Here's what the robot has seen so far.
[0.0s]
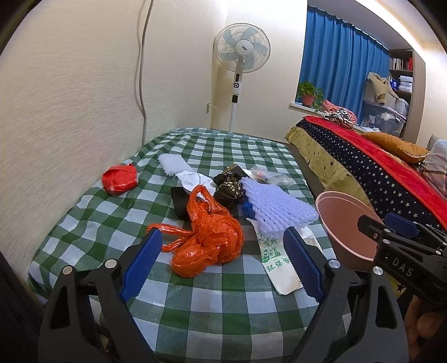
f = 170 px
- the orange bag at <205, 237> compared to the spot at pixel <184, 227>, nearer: The orange bag at <205, 237>.
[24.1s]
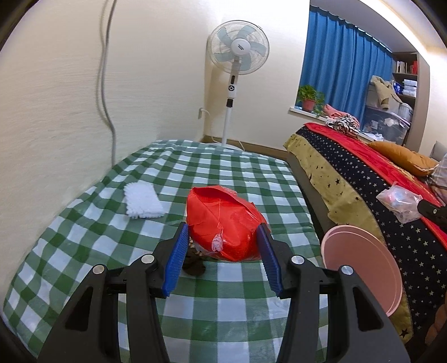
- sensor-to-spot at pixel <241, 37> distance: 881 millimeters.
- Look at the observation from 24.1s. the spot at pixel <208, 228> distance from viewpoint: 109 millimeters.
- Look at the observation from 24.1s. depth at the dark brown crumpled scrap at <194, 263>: 190 millimeters.
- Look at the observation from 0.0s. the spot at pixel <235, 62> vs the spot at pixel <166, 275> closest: The spot at pixel <166, 275>.
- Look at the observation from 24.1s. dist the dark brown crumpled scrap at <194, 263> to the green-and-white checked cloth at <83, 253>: 166 millimeters.
